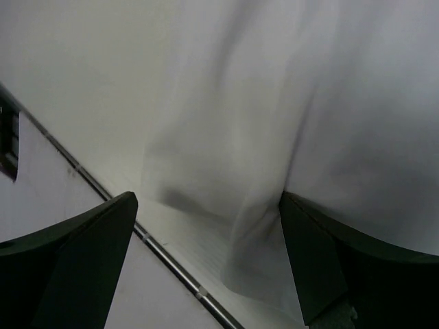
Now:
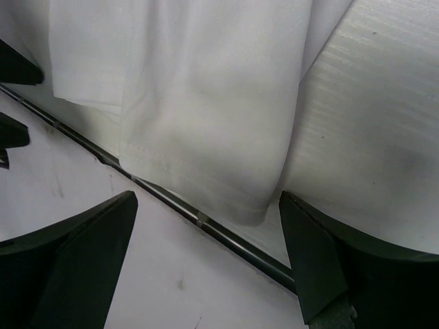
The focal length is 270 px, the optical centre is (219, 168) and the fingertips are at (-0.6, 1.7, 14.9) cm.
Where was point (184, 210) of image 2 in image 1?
[187, 281]
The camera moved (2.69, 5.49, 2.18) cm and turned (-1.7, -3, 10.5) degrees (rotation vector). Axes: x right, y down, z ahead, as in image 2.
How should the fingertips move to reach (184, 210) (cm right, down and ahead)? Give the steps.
Match in image 1: (187, 281)
Lens distortion: small
With the camera's turn undone = (187, 281) rotated by (1.7, 3, -10.5) degrees = (222, 274)
Parallax in y = 274 - 210 = 64 px
Pixels from centre = 274 - 168 = 106 px
Depth = (focal length * move down - pixels from centre * move ahead) / parallax = (270 * 5.49 - 106 * 2.18) / 64 = (1482.3 - 231.08) / 64 = 1251.22 / 64 = 19.6 cm
Right of the camera = (x - centre x) * depth / focal length = (184 - 219) * 19.6 / 270 = -2.5 cm
Down from the camera = (y - centre y) * depth / focal length = (210 - 168) * 19.6 / 270 = 3.0 cm
From the fingertips = (right, down, depth) - fingertips = (-2.5, 3.0, 19.6) - (-0.6, 1.7, 14.9) = (-1.9, 1.3, 4.7) cm
Between the fingers? no
